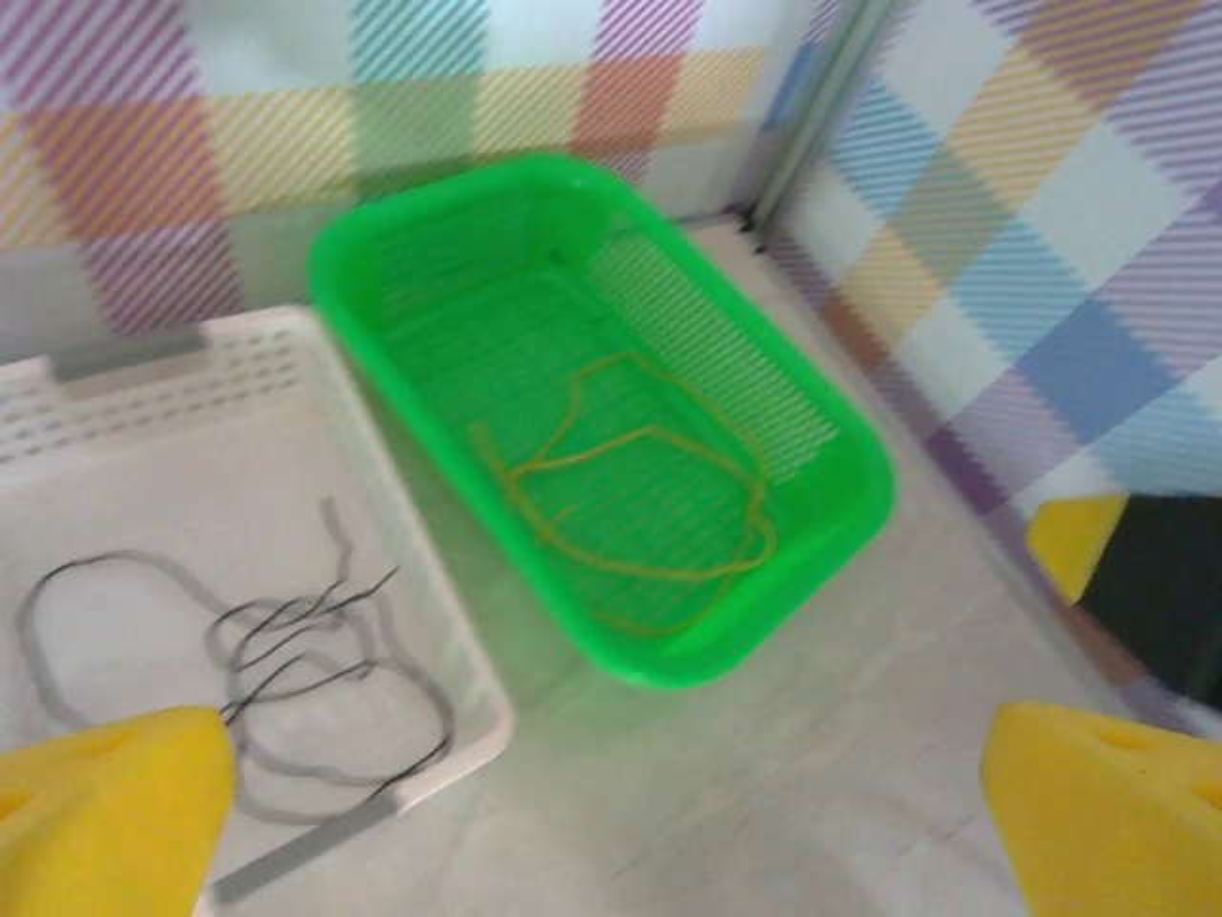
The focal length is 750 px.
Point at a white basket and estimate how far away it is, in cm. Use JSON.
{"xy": [193, 447], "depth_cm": 48.0}
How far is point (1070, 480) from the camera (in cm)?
61.8
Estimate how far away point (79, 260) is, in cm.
46.4
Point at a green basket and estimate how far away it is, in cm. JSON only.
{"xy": [531, 316], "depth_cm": 61.0}
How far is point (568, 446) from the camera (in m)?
0.553
